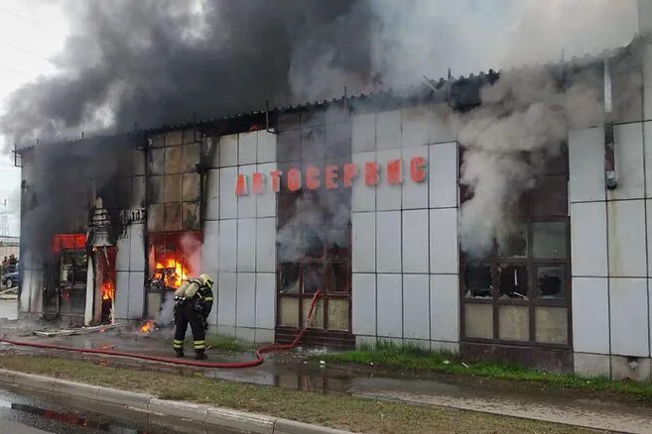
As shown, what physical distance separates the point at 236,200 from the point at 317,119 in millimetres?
2273

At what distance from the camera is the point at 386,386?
803 centimetres

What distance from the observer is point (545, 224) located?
9.07 meters

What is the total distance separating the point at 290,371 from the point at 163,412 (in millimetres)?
2684

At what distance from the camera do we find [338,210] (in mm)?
10842

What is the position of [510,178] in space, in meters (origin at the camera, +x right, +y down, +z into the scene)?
(2.67, -0.56, 9.22)

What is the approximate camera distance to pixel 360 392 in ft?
25.1

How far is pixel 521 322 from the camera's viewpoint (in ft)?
30.1

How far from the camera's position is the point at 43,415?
21.4 feet

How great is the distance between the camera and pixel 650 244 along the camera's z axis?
8.27 meters

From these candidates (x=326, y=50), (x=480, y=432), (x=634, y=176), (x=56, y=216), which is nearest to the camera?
(x=480, y=432)

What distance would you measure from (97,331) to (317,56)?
7.27m

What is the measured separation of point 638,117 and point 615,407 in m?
3.78

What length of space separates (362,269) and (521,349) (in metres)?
2.77

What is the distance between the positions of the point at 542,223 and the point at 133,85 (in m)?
9.22

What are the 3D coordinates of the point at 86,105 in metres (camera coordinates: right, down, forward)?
(-5.63, -2.63, 14.48)

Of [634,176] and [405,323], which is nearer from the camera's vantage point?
[634,176]

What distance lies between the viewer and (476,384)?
323 inches

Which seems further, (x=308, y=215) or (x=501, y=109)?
(x=308, y=215)

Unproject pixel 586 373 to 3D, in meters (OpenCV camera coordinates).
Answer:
(3.46, 2.08, 8.59)

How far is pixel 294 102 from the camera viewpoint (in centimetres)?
1228

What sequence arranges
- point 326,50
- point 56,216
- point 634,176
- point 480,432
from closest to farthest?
point 480,432, point 634,176, point 326,50, point 56,216

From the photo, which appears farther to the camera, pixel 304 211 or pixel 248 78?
pixel 248 78
